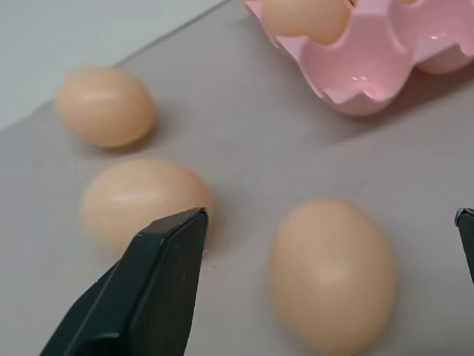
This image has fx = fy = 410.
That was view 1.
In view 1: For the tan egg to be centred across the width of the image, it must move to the right.
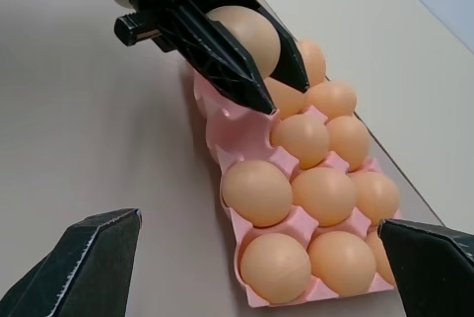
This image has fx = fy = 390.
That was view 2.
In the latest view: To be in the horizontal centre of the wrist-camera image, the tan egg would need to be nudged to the left.
